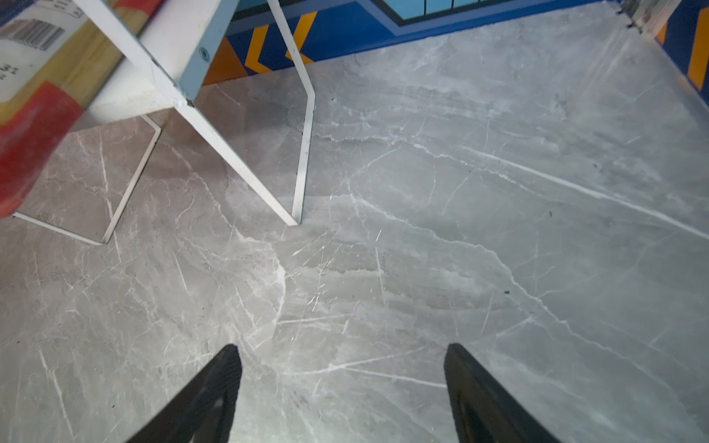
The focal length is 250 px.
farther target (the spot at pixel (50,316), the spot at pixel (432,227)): spot at pixel (50,316)
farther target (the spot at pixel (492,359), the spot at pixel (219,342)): spot at pixel (219,342)
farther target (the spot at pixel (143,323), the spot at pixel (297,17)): spot at pixel (297,17)
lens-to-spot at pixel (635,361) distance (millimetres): 160
